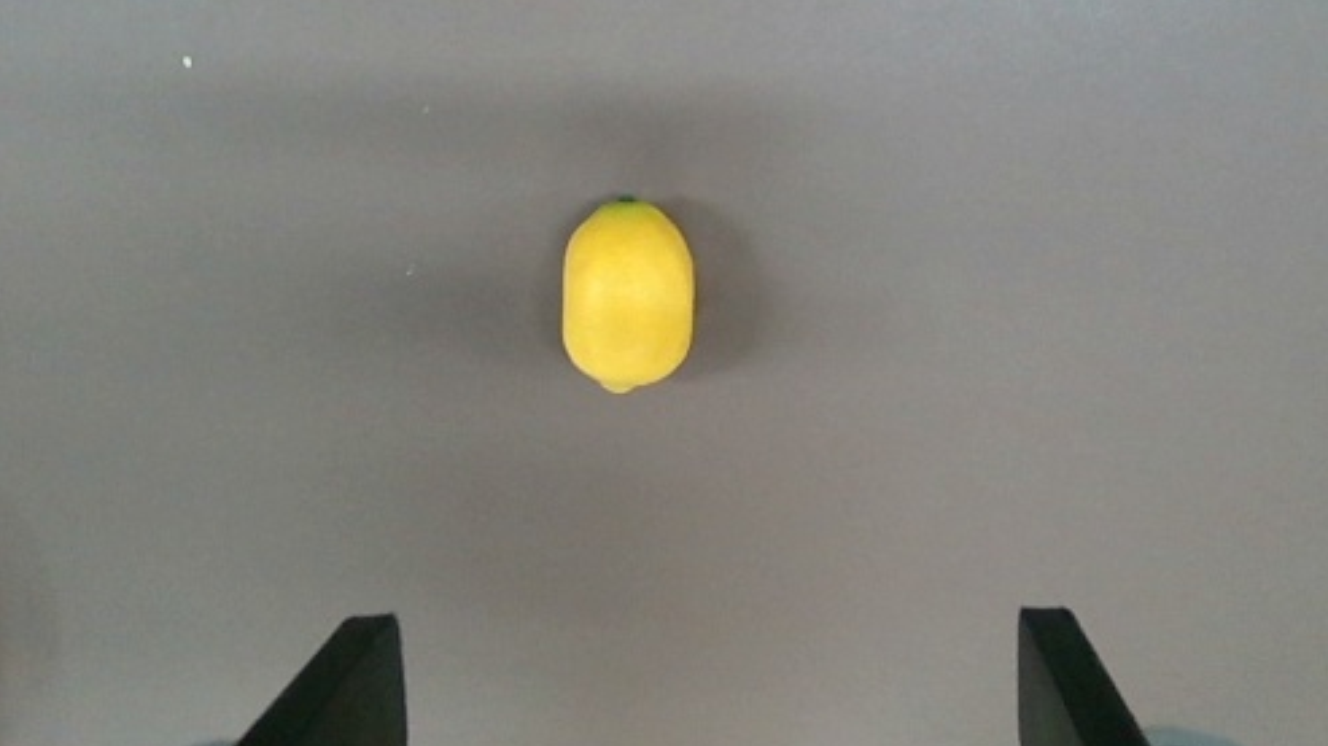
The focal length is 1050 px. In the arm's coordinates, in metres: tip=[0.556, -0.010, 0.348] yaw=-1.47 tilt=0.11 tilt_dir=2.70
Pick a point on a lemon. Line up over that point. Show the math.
Lemon: pixel (626, 259)
Spot straight below the gripper: (792, 219)
Error right in the picture: about -0.070 m
Error up in the picture: about -0.007 m
Picture right, in the arm's axes = (cos(yaw), sin(yaw)) = (cos(-1.47), sin(-1.47)) = (0.101, -0.995)
Picture up, in the arm's axes = (-sin(yaw), cos(yaw)) = (0.995, 0.101)
Move = error right * picture right + error up * picture up = -0.070 * (0.101, -0.995) + (-0.007) * (0.995, 0.101) = (-0.014, 0.069) m
Target = tip + move = (0.556, -0.010) + (-0.014, 0.069) = (0.542, 0.059) m
Length of the move = sqrt((-0.014)^2 + 0.069^2) = 0.070 m
Lined up to begin with (within 0.02 m)? 0.070 >= 0.02, so no
